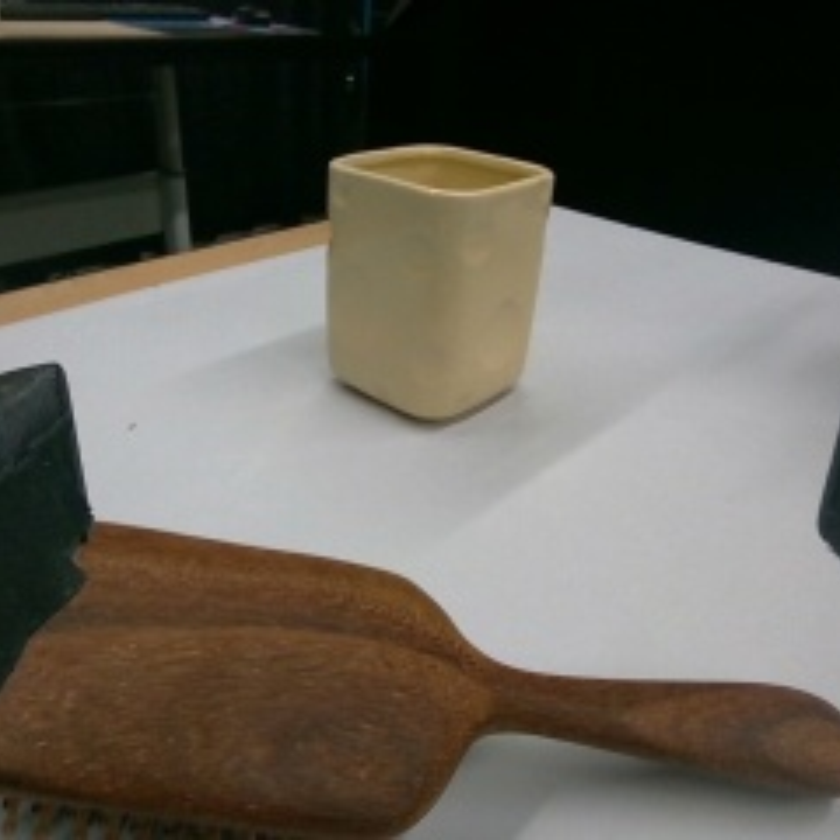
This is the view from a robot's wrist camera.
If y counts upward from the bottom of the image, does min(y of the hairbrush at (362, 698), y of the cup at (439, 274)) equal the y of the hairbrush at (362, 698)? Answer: yes
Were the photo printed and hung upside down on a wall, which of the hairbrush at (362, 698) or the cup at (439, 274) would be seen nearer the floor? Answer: the cup
